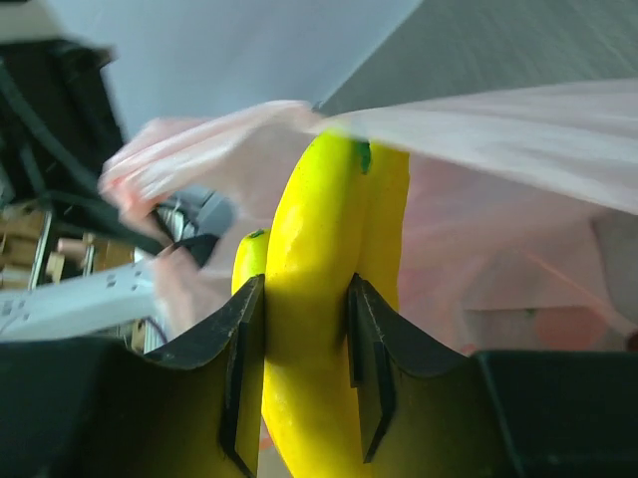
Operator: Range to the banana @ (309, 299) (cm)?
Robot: 12.3 centimetres
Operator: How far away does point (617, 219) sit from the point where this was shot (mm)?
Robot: 256 millimetres
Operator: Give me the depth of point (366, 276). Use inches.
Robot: 5.6 inches
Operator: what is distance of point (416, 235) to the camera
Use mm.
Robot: 355 millimetres
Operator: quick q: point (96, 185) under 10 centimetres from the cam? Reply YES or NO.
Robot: NO
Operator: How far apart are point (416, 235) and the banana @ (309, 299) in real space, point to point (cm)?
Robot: 25.0 centimetres
